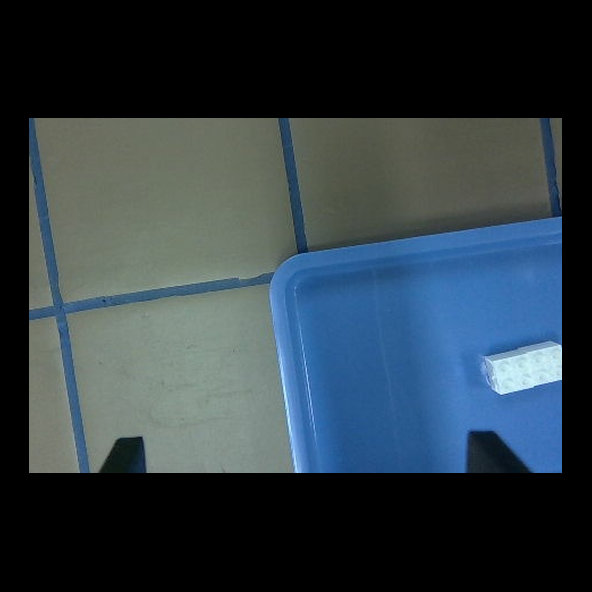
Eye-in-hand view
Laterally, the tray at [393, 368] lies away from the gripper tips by 11.0 centimeters right.
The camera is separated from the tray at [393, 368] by 49.8 centimeters.
